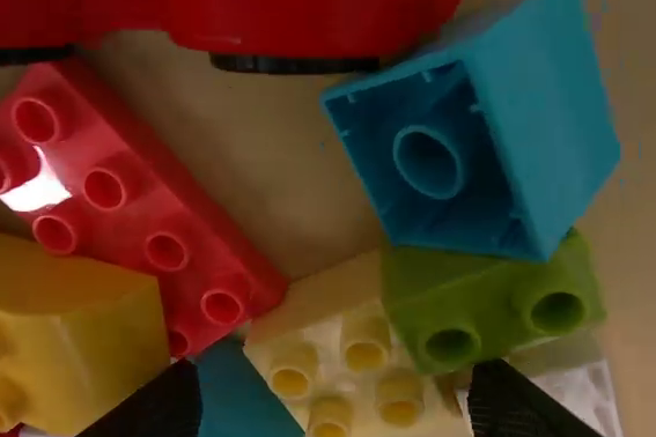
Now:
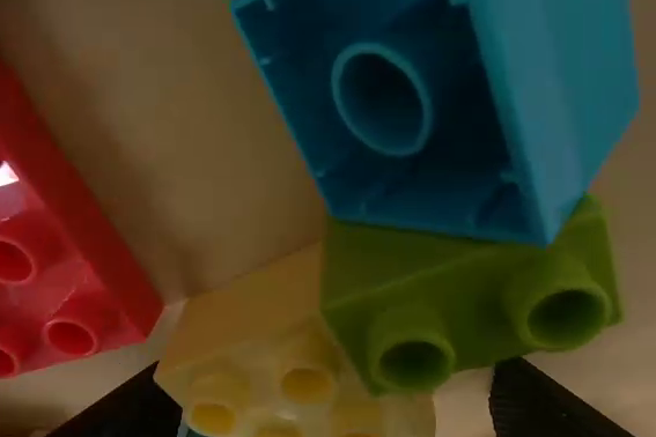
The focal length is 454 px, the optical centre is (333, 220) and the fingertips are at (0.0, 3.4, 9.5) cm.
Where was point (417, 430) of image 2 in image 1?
[448, 404]
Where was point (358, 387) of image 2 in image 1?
[407, 362]
